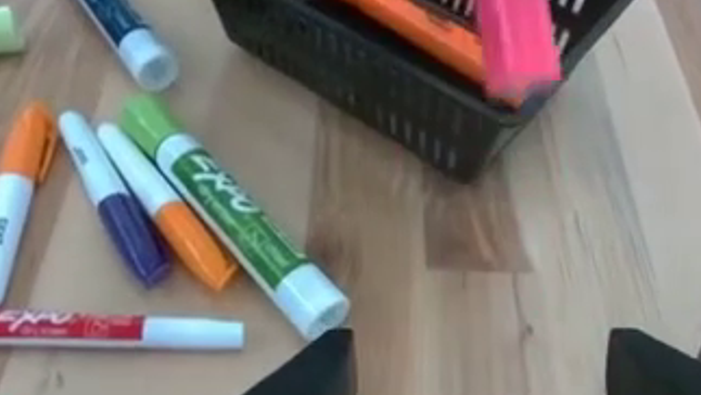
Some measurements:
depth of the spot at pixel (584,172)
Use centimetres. ~29 centimetres
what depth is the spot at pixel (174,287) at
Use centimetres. ~24 centimetres
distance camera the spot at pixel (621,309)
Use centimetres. ~25 centimetres
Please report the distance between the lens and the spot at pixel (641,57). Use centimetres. ~34 centimetres
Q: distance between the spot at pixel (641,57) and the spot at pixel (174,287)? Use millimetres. ~245 millimetres
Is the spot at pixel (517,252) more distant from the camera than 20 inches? no
